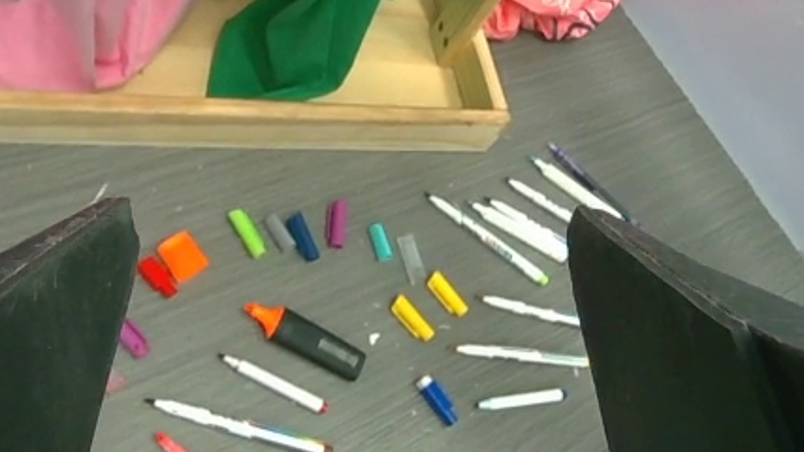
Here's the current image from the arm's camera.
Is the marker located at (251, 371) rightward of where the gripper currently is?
No
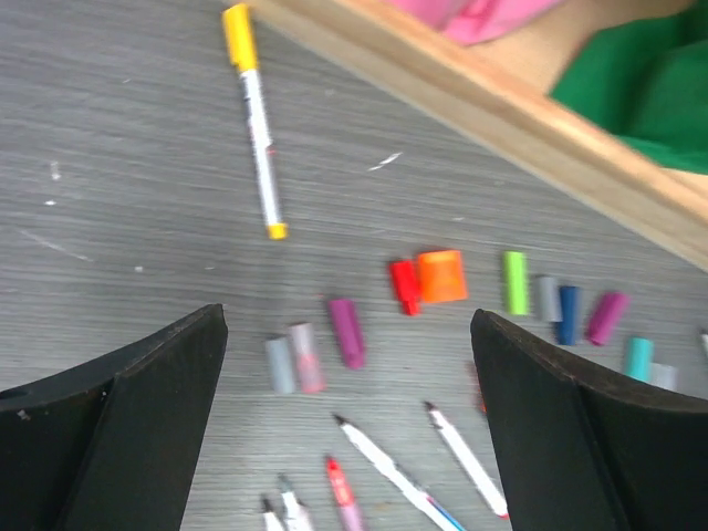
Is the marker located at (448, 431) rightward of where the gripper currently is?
Yes
